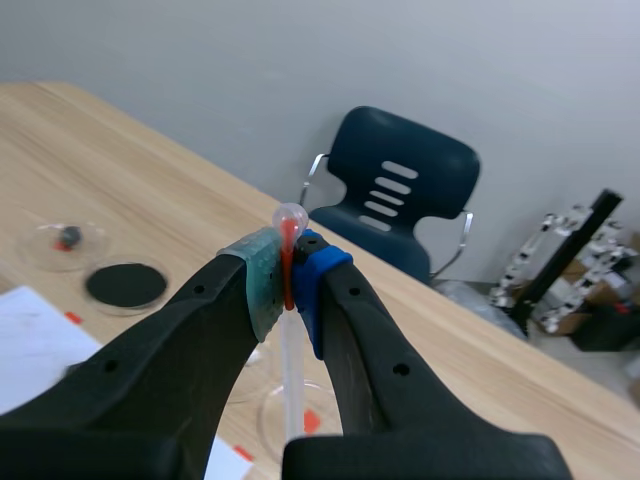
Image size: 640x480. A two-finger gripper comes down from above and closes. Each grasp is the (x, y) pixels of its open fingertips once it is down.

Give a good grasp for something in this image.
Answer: [[51, 243], [91, 241]]

